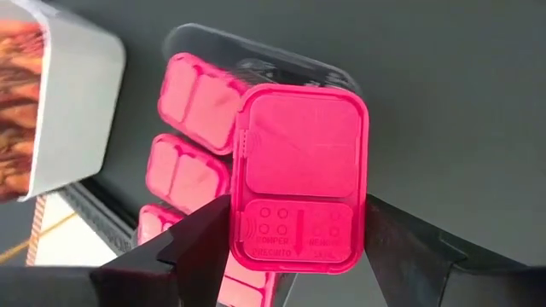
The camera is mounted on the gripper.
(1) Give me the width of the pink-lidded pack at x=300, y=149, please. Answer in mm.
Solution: 45 mm wide.
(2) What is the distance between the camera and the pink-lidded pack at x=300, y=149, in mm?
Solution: Somewhere near 92 mm.
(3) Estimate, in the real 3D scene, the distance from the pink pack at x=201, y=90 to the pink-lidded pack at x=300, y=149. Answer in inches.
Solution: Roughly 4 in in a straight line.
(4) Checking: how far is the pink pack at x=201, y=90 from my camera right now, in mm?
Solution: Approximately 168 mm.
